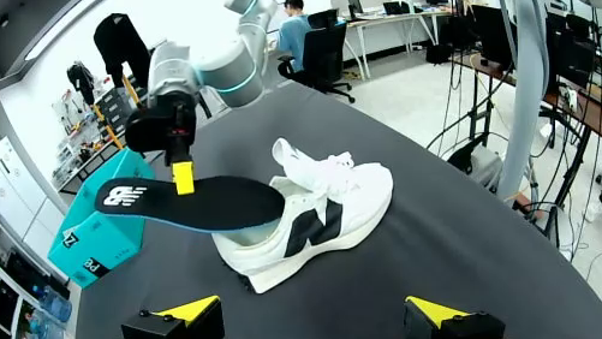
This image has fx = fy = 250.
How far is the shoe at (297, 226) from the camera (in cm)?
38.4
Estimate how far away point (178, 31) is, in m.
2.186
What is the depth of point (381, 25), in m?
3.077
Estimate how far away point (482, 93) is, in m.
2.000
